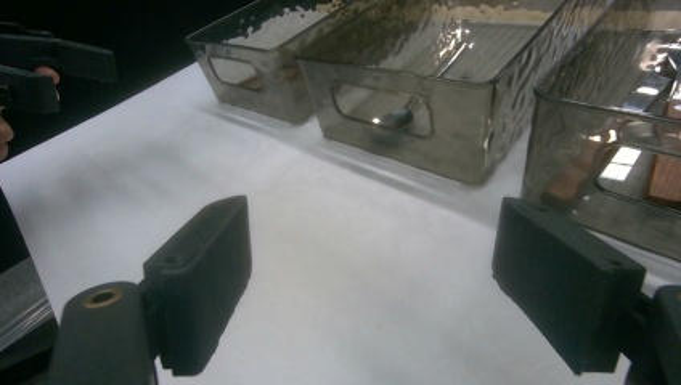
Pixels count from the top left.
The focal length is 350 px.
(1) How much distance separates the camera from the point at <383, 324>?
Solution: Estimated at 18 cm.
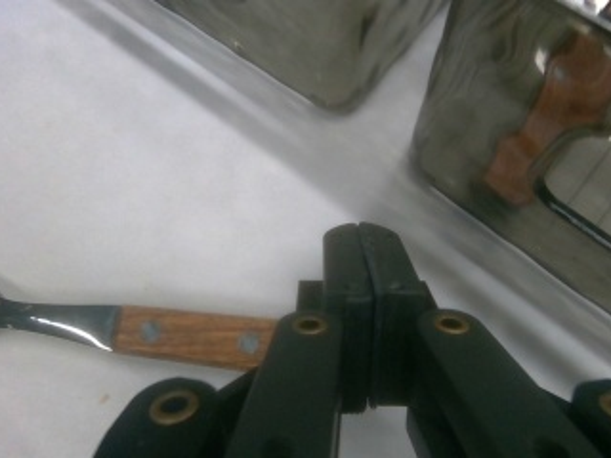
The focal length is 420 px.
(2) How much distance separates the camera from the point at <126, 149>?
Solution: Estimated at 15 cm.
